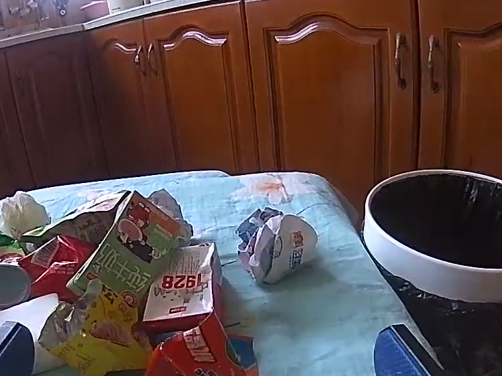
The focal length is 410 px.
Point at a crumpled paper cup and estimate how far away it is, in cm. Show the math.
Position in the image: (276, 247)
Edge pixels: (239, 260), (309, 223)
Span in pixels = √((309 − 239)² + (260 − 223)²) = 79 px
Physical span ≈ 6.4 cm
Depth = focal length × physical span ÷ span in pixels = 410 × 6.4 ÷ 79 = 33.2 cm
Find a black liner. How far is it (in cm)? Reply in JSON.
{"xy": [462, 247], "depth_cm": 40.4}
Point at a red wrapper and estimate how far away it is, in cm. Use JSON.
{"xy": [200, 367], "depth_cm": 19.6}
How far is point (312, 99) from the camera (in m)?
0.92
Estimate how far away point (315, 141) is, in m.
0.96
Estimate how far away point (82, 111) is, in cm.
166.3
